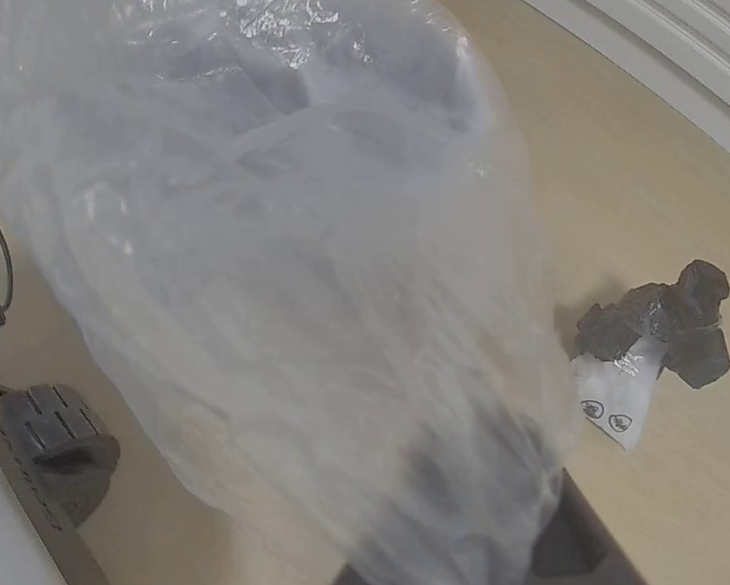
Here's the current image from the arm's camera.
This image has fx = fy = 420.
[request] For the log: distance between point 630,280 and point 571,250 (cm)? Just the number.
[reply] 8.6
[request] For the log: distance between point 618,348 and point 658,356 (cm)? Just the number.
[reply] 3.9
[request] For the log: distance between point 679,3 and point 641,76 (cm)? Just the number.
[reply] 16.9
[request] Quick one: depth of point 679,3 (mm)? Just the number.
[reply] 436
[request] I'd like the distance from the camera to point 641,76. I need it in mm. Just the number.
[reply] 592
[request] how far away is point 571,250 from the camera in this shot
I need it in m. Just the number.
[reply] 0.457
